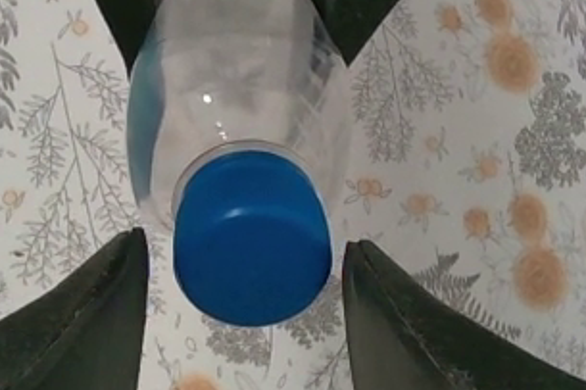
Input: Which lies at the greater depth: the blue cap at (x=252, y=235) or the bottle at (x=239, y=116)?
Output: the bottle
